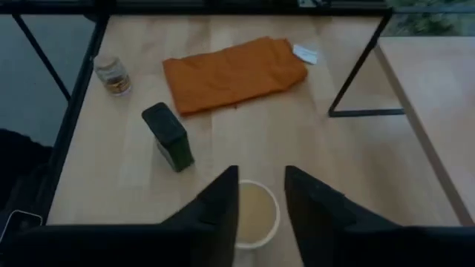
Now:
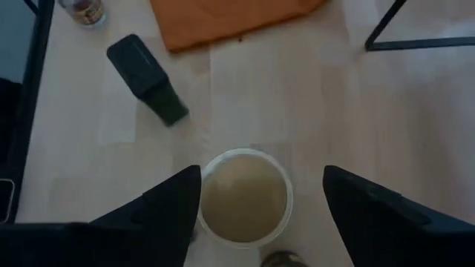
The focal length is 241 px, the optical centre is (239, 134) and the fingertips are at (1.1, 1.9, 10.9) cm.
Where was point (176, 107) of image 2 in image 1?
[188, 155]
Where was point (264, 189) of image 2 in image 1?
[260, 207]
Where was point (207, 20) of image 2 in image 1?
[211, 92]
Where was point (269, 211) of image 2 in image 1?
[264, 222]
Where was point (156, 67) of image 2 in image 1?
[179, 125]
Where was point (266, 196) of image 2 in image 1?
[261, 212]
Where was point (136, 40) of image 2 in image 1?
[164, 106]
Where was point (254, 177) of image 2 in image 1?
[253, 198]
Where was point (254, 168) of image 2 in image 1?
[252, 192]
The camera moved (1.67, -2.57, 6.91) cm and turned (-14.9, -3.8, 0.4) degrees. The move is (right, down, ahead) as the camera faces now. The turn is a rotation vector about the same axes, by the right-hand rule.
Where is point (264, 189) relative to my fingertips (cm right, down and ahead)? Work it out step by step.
In image 1: (260, 207)
Lens distortion: small
With the camera's turn undone = (260, 207) rotated by (14.9, 3.8, -0.4) degrees = (275, 142)
Parallax in y = 142 − 189 = -47 px
Pixels from centre = 142 − 134 = 8 px
Depth = (focal length × move down − pixels from centre × move ahead) / parallax = (241 × (-2.57) − 8 × 6.91) / (-47) = (-619.37 − 55.28) / (-47) = -674.65 / (-47) = 14.4 cm
Right of the camera = (x − centre x) × depth / focal length = (264 − 239) × 14.4 / 241 = 1.5 cm
Down from the camera = (y − centre y) × depth / focal length = (189 − 134) × 14.4 / 241 = 3.3 cm
From the fingertips = (right, down, depth) − fingertips = (1.5, 3.3, 14.4) − (1.1, 1.9, 10.9) = (0.4, 1.4, 3.5) cm
Would the fingertips close on that exact spot? no
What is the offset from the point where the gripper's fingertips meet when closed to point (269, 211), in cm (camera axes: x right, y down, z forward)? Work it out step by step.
In image 1: (264, 222)
Lens distortion: small
With the camera's turn undone = (264, 222) rotated by (14.9, 3.8, -0.4) degrees = (279, 156)
Parallax in y = 156 − 211 = -55 px
Pixels from centre = 156 − 134 = 22 px
Depth = (focal length × move down − pixels from centre × move ahead) / parallax = (241 × (-2.57) − 22 × 6.91) / (-55) = (-619.37 − 152.02) / (-55) = -771.39 / (-55) = 14.0 cm
Right of the camera = (x − centre x) × depth / focal length = (269 − 239) × 14.0 / 241 = 1.7 cm
Down from the camera = (y − centre y) × depth / focal length = (211 − 134) × 14.0 / 241 = 4.5 cm
From the fingertips = (right, down, depth) − fingertips = (1.7, 4.5, 14.0) − (1.1, 1.9, 10.9) = (0.6, 2.6, 3.1) cm
Would the fingertips close on that exact spot? no
